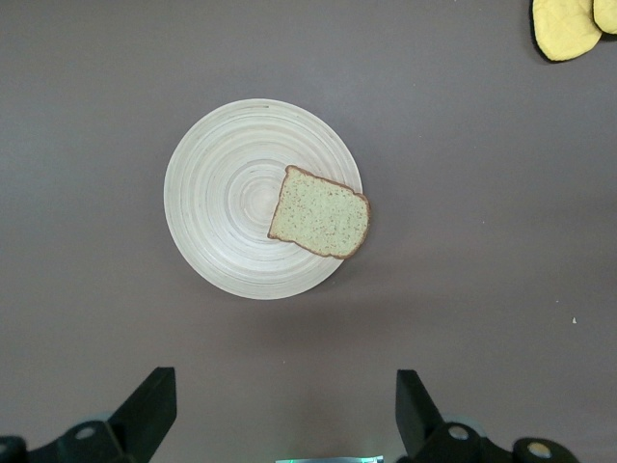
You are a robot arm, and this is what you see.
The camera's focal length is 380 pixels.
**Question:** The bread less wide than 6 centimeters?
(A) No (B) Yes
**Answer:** (A) No

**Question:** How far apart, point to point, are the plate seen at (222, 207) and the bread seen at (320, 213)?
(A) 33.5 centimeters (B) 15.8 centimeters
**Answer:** (B) 15.8 centimeters

